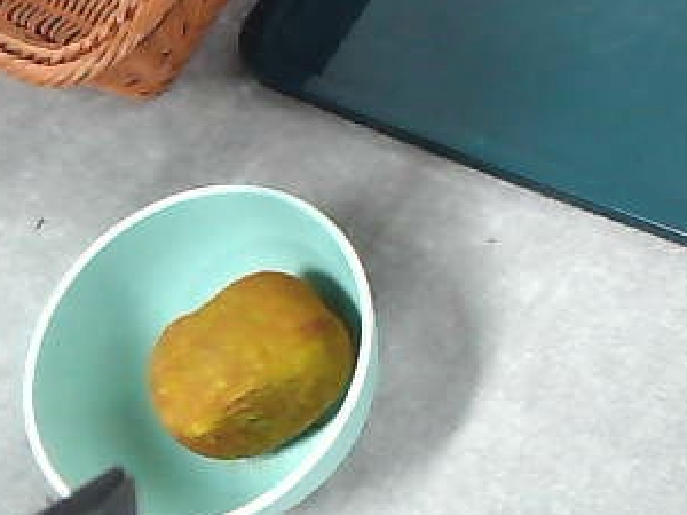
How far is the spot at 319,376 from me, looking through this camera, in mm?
347mm
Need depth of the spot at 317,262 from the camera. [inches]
14.7in
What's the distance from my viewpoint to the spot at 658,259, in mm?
360mm
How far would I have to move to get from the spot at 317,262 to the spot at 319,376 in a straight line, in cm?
4.7cm
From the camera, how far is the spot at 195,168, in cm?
44.4cm
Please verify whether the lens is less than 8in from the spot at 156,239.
nope
